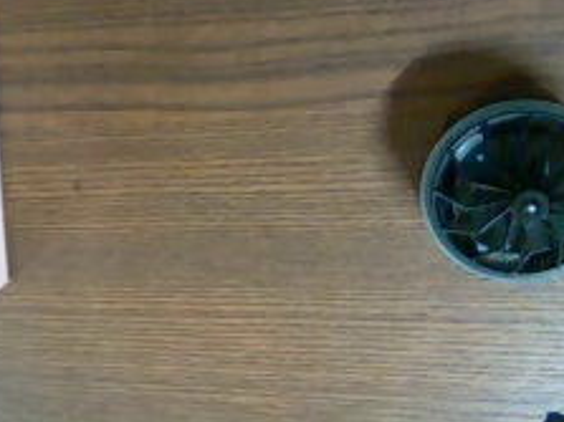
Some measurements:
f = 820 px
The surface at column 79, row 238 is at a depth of 290 mm.
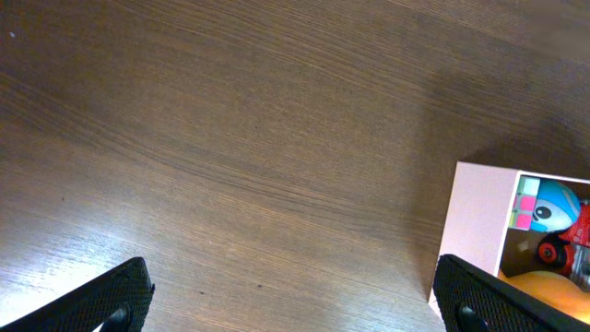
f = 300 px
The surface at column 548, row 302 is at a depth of 303 mm.
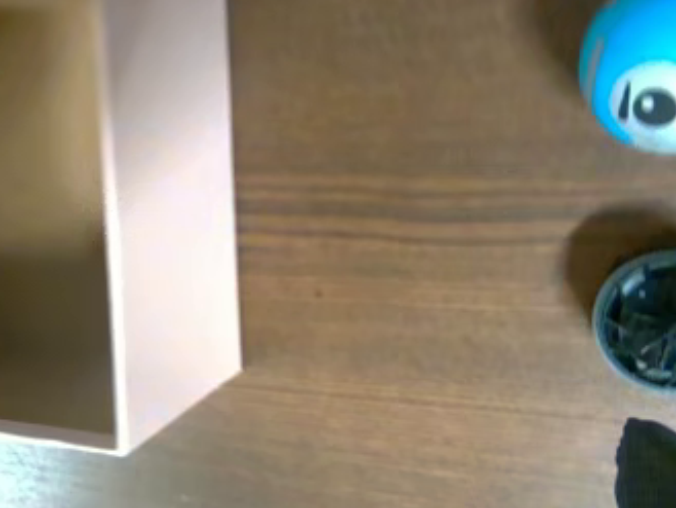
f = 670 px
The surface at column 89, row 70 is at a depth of 327 mm.
